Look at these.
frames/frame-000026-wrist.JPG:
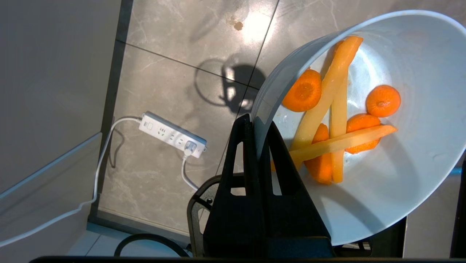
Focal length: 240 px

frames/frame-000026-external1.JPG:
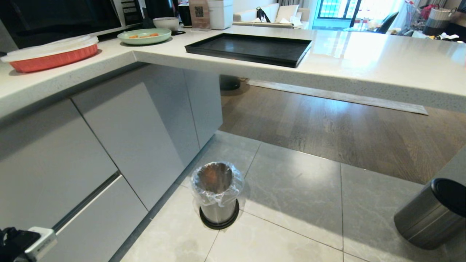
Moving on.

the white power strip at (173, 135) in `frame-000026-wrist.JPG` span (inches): 8
